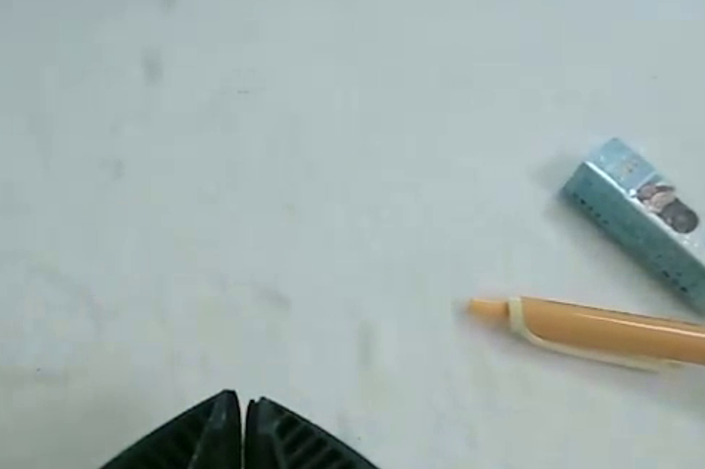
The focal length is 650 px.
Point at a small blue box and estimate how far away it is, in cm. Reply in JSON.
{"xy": [648, 226], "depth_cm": 18.6}
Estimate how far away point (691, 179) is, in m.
0.20
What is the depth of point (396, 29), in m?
0.23
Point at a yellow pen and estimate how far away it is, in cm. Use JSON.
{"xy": [619, 335], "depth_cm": 17.9}
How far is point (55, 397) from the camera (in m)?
0.19
